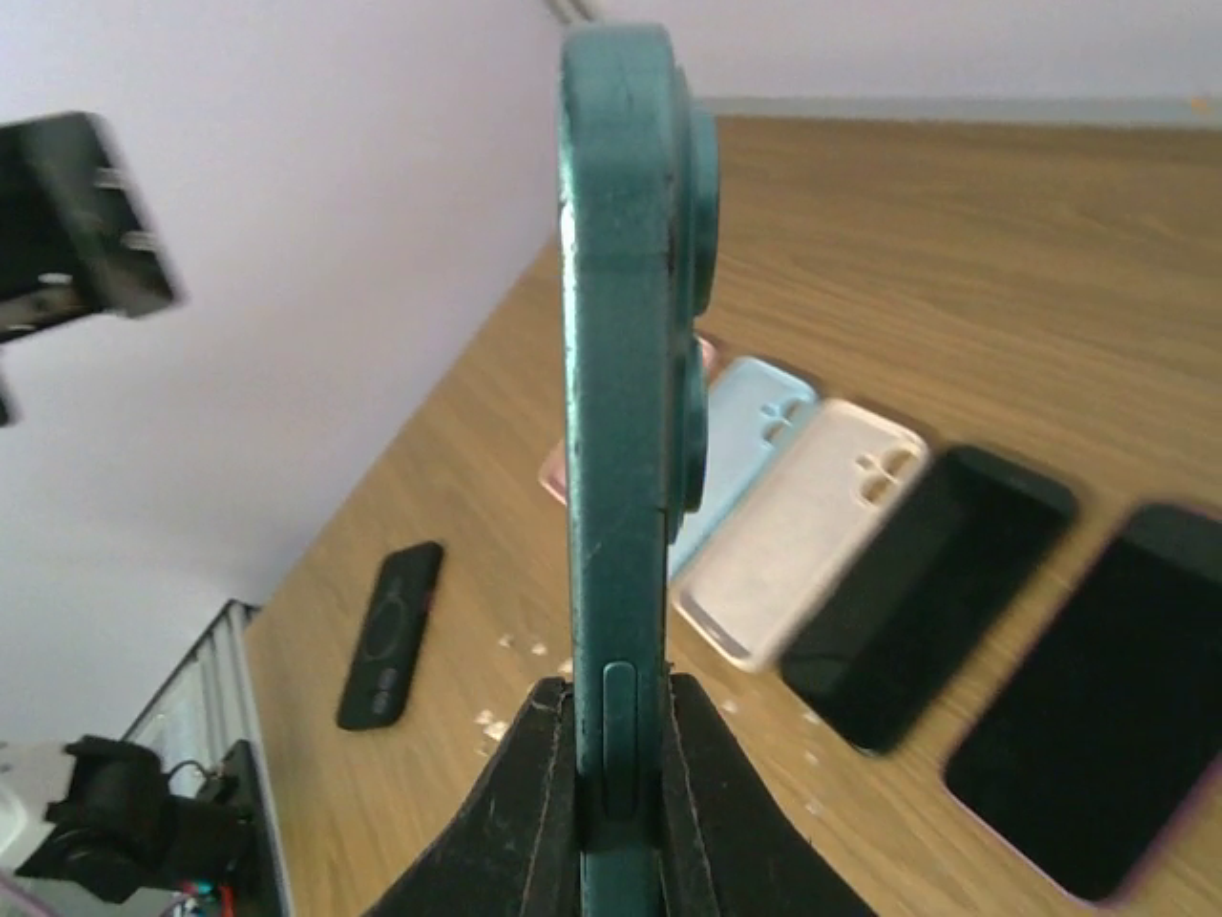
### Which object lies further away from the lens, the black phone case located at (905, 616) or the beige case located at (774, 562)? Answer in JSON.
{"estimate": "beige case"}

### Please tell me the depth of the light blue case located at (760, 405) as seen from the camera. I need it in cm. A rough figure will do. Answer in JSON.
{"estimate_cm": 47}

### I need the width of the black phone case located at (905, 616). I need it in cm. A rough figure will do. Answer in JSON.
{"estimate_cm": 7}

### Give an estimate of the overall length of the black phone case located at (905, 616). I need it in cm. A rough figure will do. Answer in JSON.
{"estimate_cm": 15}

